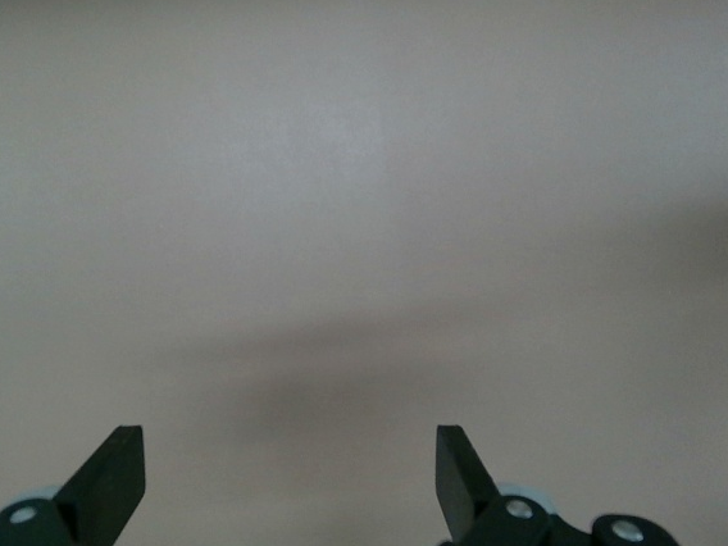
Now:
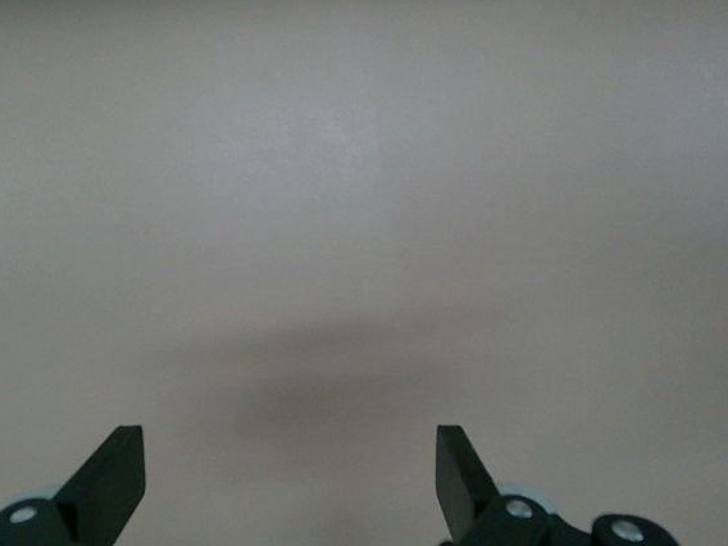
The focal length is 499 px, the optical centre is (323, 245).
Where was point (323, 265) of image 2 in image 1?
[325, 272]
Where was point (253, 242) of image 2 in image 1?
[250, 248]
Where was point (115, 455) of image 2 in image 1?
on the gripper
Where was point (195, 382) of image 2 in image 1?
[191, 396]
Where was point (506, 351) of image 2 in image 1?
[519, 361]
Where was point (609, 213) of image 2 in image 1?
[626, 214]
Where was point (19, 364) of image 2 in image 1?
[6, 378]
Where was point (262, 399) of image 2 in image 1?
[261, 413]
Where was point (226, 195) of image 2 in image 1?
[222, 198]
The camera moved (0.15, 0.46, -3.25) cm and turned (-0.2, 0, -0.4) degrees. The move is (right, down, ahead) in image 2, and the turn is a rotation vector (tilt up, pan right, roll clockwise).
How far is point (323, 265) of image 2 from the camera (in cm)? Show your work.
Match in image 1: (325, 272)
Lens distortion: small
With the camera's turn undone = (325, 272) rotated by (0.2, 0, 0.4) degrees = (325, 270)
Parallax in y = 270 - 265 = 5 px, too small to triangulate
Depth by eye ≈ 62.0 cm
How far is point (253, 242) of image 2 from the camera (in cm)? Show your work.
Match in image 1: (250, 248)
Lens distortion: small
With the camera's turn undone = (250, 248) rotated by (0.2, 0, 0.4) degrees = (250, 246)
Parallax in y = 246 - 242 = 4 px, too small to triangulate
Depth by eye ≈ 61.8 cm
